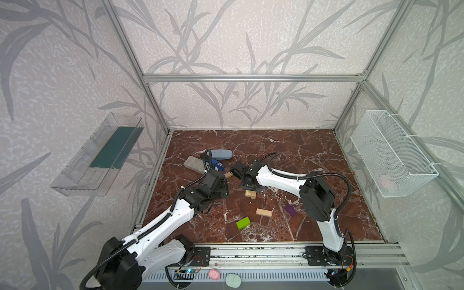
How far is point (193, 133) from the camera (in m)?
1.228
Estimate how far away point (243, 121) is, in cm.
123.8
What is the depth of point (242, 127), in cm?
127.8
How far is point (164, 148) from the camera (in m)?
1.170
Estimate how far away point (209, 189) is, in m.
0.607
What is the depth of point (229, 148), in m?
1.138
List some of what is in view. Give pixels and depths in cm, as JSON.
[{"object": "blue stapler", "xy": [206, 157], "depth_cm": 103.9}, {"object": "green block", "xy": [244, 222], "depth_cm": 82.6}, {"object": "purple block", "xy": [292, 211], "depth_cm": 87.9}]
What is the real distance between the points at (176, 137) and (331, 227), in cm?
103.2
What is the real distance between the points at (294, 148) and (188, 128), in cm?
75.1
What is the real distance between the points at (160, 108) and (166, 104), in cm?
4.9
